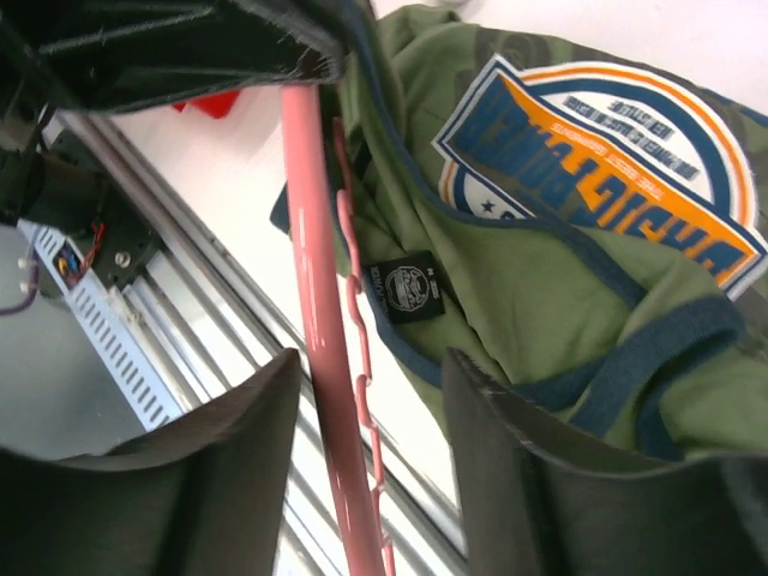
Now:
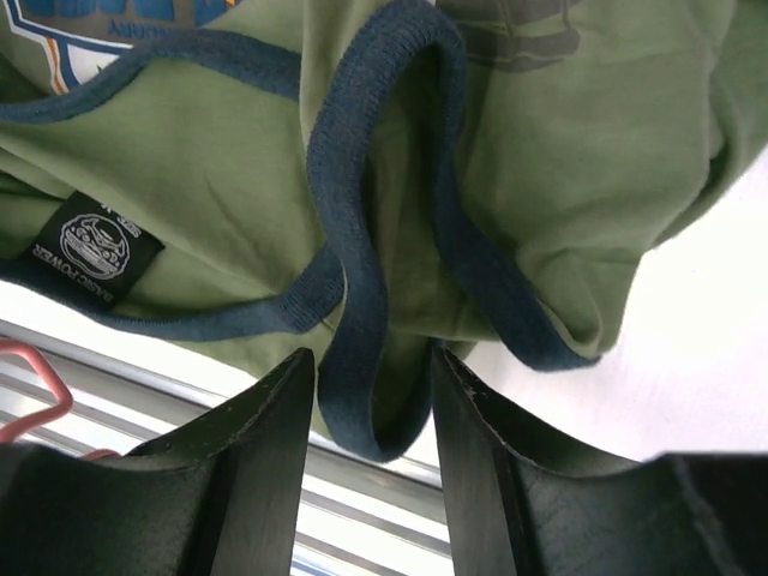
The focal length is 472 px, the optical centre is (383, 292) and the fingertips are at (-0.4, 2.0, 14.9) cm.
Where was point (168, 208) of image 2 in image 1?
[485, 298]
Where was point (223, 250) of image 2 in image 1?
[500, 339]
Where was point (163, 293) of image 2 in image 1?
[425, 339]
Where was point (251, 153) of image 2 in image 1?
[557, 300]
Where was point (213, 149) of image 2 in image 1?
[531, 283]
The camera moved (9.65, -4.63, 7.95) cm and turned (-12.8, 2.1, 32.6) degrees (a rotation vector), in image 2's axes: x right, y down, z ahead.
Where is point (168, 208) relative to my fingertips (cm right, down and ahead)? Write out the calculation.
Same point in image 1: (485, 298)
Lens distortion: small
With the camera's turn undone = (485, 298) rotated by (12.8, -2.1, -32.6) degrees = (428, 144)
Parallax in x = 428 - 168 = 260 px
Pixels from centre = 428 - 383 = 45 px
Depth = (focal length * move right - pixels from centre * move ahead) / parallax = (472 * 9.65 - 45 * 7.95) / 260 = (4554.8 - 357.75) / 260 = 4197.05 / 260 = 16.1 cm
Right of the camera = (x - centre x) * depth / focal length = (168 - 383) * 16.1 / 472 = -7.3 cm
Down from the camera = (y - centre y) * depth / focal length = (208 - 292) * 16.1 / 472 = -2.9 cm
From the fingertips = (right, down, depth) - fingertips = (-7.3, -2.9, 16.1) - (-0.4, 2.0, 14.9) = (-6.9, -4.9, 1.2) cm
Would closing now pinch that exact spot? no
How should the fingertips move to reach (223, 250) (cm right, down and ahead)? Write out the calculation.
Same point in image 1: (500, 339)
Lens distortion: small
With the camera's turn undone = (500, 339) rotated by (12.8, -2.1, -32.6) degrees = (462, 172)
Parallax in x = 462 - 223 = 239 px
Pixels from centre = 462 - 383 = 79 px
Depth = (focal length * move right - pixels from centre * move ahead) / parallax = (472 * 9.65 - 79 * 7.95) / 239 = (4554.8 - 628.05) / 239 = 3926.75 / 239 = 16.4 cm
Right of the camera = (x - centre x) * depth / focal length = (223 - 383) * 16.4 / 472 = -5.6 cm
Down from the camera = (y - centre y) * depth / focal length = (250 - 292) * 16.4 / 472 = -1.5 cm
From the fingertips = (right, down, depth) - fingertips = (-5.6, -1.5, 16.4) - (-0.4, 2.0, 14.9) = (-5.2, -3.5, 1.5) cm
Would closing now pinch that exact spot? no
